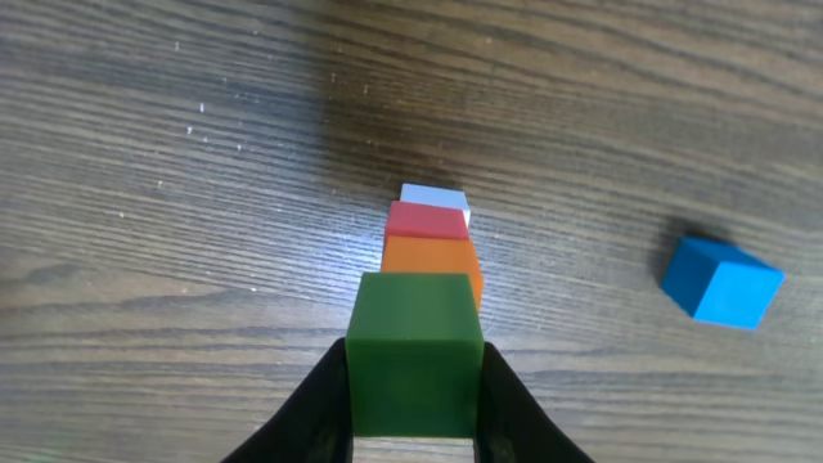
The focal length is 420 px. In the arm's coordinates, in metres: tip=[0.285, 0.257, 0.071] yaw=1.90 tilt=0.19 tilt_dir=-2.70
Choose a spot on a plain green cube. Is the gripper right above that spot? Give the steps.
Plain green cube: at (414, 337)
Spot straight below the gripper: (410, 365)
Error right in the image ≈ 0.001 m
Error up in the image ≈ 0.015 m
Image right, in the arm's axes = (cos(yaw), sin(yaw)) = (cos(1.90), sin(1.90)) = (-0.323, 0.946)
Image up, in the arm's axes = (-sin(yaw), cos(yaw)) = (-0.946, -0.323)
Move = error right * image right + error up * image up = 0.001 * (-0.323, 0.946) + 0.015 * (-0.946, -0.323) = (-0.015, -0.004) m
Target = tip + move = (0.285, 0.257) + (-0.015, -0.004) = (0.270, 0.253) m
Distance to move = sqrt((-0.015)^2 + (-0.004)^2) = 0.016 m
Lined up (within 0.02 m)? 0.016 < 0.02, so yes
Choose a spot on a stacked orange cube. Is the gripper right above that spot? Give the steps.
Stacked orange cube: at (432, 255)
Spot straight below the gripper: (410, 365)
Error right in the image ≈ 0.005 m
Error up in the image ≈ 0.018 m
Image right, in the arm's axes = (cos(yaw), sin(yaw)) = (cos(1.90), sin(1.90)) = (-0.323, 0.946)
Image up, in the arm's axes = (-sin(yaw), cos(yaw)) = (-0.946, -0.323)
Move = error right * image right + error up * image up = 0.005 * (-0.323, 0.946) + 0.018 * (-0.946, -0.323) = (-0.019, -0.001) m
Target = tip + move = (0.285, 0.257) + (-0.019, -0.001) = (0.266, 0.256) m
Distance to move = sqrt((-0.019)^2 + (-0.001)^2) = 0.019 m
Lined up (within 0.02 m)? 0.019 < 0.02, so yes
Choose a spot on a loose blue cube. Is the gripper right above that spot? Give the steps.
Loose blue cube: at (720, 279)
Spot straight below the gripper: (410, 365)
Error right in the image ≈ 0.116 m
Error up in the image ≈ -0.001 m
Image right, in the arm's axes = (cos(yaw), sin(yaw)) = (cos(1.90), sin(1.90)) = (-0.323, 0.946)
Image up, in the arm's axes = (-sin(yaw), cos(yaw)) = (-0.946, -0.323)
Move = error right * image right + error up * image up = 0.116 * (-0.323, 0.946) + (-0.001) * (-0.946, -0.323) = (-0.037, 0.110) m
Target = tip + move = (0.285, 0.257) + (-0.037, 0.110) = (0.248, 0.367) m
Distance to move = sqrt((-0.037)^2 + 0.110^2) = 0.116 m
Lined up (within 0.02 m)? 0.116 >= 0.02, so no
